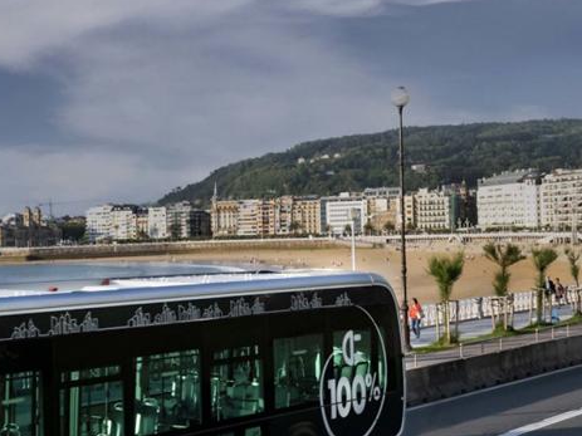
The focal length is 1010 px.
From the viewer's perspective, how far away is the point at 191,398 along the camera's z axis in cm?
1156

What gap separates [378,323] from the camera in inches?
569

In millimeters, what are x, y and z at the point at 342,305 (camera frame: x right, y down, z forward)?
(701, 1212, 13809)

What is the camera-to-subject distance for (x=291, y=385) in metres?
13.0

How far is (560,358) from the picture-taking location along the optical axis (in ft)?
90.3

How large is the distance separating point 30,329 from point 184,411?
2.25m

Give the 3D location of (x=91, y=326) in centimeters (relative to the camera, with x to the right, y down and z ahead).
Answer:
(-212, 115, 1059)

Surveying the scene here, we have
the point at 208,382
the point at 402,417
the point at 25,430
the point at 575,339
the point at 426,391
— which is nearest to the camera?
the point at 25,430

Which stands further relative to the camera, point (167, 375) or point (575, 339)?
point (575, 339)

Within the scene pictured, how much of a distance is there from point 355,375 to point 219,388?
8.96 ft

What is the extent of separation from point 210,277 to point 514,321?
102 ft

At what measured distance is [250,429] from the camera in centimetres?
1231

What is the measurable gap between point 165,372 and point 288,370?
85.5 inches

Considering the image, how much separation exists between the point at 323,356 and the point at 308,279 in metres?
1.04

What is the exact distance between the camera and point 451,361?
23.5 m

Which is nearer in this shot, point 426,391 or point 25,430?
point 25,430

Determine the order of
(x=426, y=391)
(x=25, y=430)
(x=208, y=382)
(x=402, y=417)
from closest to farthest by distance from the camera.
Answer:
(x=25, y=430) < (x=208, y=382) < (x=402, y=417) < (x=426, y=391)

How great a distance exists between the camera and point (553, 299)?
47363 mm

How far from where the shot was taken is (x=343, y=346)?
13.8 meters

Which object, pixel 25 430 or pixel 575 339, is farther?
pixel 575 339

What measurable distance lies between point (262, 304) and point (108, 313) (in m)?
2.39

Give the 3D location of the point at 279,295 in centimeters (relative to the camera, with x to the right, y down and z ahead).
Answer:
(-15, 100, 1284)

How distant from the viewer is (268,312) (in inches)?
498
